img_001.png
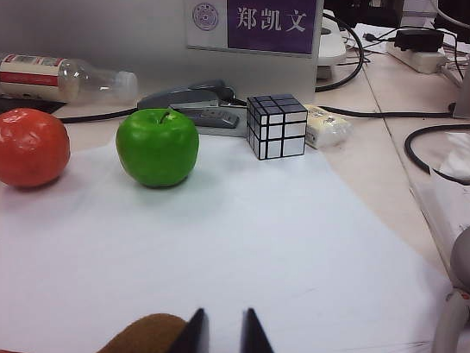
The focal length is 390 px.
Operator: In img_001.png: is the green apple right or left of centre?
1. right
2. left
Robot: 2
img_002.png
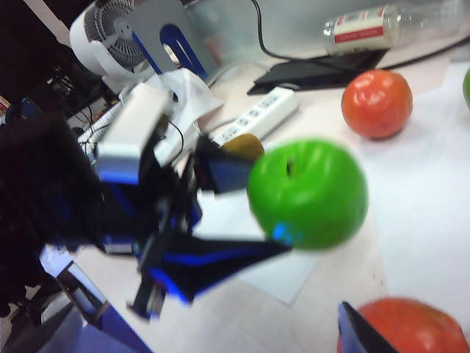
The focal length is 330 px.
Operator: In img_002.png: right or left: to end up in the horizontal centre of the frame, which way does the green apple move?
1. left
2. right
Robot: 1
